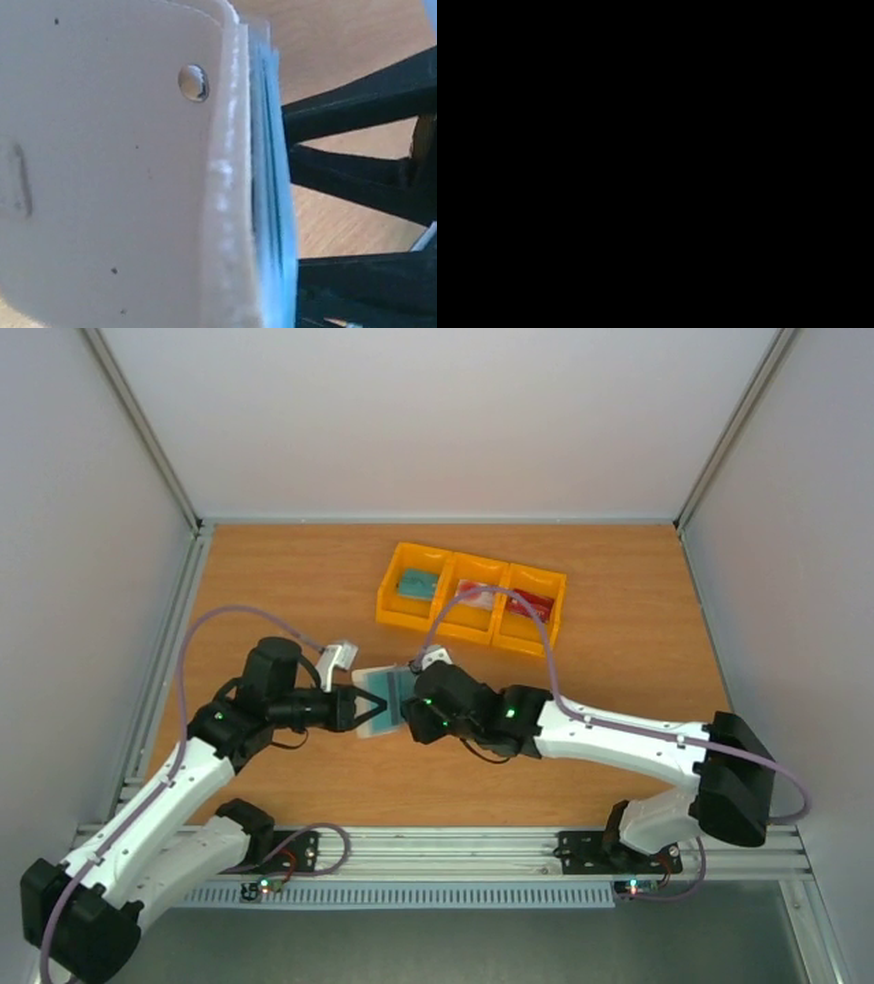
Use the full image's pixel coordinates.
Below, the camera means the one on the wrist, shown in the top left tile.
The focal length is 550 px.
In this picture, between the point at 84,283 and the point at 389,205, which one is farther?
the point at 389,205

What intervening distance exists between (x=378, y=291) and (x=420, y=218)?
9.0 centimetres

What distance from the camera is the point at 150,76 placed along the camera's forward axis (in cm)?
10.6

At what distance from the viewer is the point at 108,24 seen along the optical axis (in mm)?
108

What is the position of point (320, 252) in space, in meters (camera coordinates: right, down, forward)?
(0.079, 0.069, 0.418)

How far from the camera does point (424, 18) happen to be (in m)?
0.672

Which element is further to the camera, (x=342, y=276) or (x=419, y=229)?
(x=419, y=229)

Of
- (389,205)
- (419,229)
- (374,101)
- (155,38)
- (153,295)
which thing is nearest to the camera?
(155,38)

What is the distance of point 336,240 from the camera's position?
438mm

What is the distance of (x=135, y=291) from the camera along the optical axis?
0.135 metres

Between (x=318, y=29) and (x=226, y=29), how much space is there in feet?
1.388

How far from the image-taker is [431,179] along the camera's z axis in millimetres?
174

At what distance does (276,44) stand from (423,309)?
0.365m

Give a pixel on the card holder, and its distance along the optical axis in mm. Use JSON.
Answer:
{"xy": [90, 174], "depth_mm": 128}

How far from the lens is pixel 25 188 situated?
0.472 feet

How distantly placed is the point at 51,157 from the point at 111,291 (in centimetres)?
3.7

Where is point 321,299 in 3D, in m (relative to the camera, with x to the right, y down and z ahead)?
(0.021, 0.028, 0.112)

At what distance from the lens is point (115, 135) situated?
0.387 ft
